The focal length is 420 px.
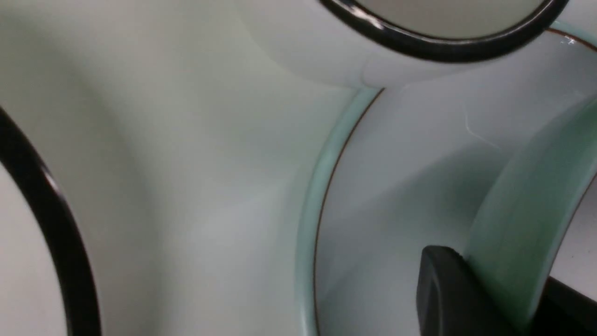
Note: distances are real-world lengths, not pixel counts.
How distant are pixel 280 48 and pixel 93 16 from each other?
5.6 cm

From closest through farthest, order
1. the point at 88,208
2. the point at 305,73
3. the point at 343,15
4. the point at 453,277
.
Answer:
the point at 343,15
the point at 453,277
the point at 88,208
the point at 305,73

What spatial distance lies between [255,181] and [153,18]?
2.34 inches

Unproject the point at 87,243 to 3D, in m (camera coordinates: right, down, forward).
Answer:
(-0.061, 0.020, 0.121)

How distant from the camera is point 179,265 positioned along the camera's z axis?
129 millimetres

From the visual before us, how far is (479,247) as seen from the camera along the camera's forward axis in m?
0.10

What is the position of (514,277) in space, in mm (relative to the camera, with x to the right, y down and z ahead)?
(45, 22, 89)

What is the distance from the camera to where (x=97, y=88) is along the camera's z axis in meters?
0.12

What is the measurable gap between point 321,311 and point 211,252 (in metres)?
0.04

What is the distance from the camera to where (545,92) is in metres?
0.17

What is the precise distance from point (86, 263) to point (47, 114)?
0.156 feet

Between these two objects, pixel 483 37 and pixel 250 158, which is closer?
pixel 483 37

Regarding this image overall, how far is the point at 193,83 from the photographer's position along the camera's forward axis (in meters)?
0.13

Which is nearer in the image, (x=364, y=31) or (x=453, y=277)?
(x=364, y=31)

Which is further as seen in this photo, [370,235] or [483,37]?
[370,235]

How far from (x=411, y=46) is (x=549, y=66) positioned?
11.6 centimetres

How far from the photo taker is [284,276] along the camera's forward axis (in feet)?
0.46

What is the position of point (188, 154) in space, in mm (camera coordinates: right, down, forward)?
(-35, -6, 132)

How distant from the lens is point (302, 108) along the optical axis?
0.14 m

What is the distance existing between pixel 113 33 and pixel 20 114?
0.113ft

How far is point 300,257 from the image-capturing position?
0.14 m

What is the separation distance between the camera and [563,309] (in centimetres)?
8.8

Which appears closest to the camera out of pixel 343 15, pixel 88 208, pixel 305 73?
pixel 343 15
